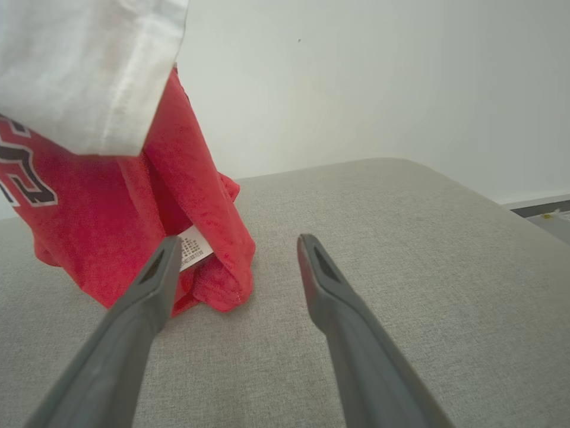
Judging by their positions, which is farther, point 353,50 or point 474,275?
point 353,50

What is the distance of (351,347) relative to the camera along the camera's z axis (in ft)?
0.226

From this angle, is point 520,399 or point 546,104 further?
point 546,104

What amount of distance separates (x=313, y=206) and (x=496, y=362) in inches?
8.64

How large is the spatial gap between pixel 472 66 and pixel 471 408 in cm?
72.2

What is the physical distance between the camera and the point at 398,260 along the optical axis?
0.275 meters

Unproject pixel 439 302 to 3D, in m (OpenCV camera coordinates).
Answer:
(0.116, 0.067, 0.235)

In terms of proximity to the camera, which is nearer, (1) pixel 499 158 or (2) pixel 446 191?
(2) pixel 446 191

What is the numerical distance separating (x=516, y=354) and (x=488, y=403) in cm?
4.4

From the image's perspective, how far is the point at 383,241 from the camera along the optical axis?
29.9 centimetres

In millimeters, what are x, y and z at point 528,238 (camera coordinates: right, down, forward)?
(237, 24, 307)

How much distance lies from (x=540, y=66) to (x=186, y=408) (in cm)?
94.5

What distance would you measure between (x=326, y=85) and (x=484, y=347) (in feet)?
1.823

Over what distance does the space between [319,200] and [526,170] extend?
785mm

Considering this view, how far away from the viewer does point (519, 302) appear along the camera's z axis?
0.234 meters

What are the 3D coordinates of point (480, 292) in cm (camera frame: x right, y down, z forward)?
(15.2, 6.1, 24.3)

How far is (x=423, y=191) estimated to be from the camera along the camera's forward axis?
1.309 ft

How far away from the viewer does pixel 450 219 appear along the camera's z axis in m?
0.336

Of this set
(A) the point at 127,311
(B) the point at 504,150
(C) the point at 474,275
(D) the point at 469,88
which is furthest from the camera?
(B) the point at 504,150

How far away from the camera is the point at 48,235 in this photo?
5.80 inches

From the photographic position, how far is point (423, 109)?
697mm

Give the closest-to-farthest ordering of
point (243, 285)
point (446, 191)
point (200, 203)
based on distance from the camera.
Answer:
point (200, 203)
point (243, 285)
point (446, 191)

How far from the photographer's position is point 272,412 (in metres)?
0.172
